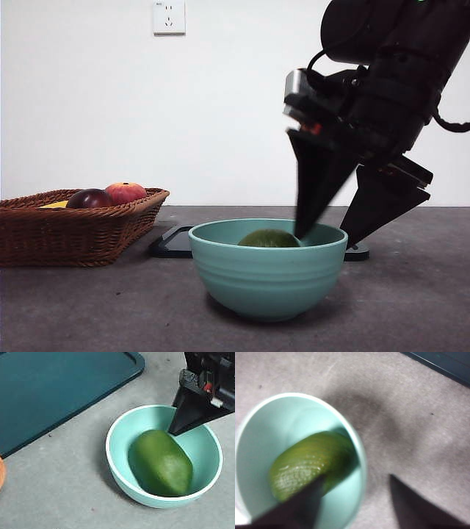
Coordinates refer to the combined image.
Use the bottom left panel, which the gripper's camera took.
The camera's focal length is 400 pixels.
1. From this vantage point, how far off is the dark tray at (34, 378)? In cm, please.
53.0
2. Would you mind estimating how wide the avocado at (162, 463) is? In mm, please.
54
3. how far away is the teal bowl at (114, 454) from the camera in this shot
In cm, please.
43.4
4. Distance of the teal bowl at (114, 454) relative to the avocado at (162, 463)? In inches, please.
2.1
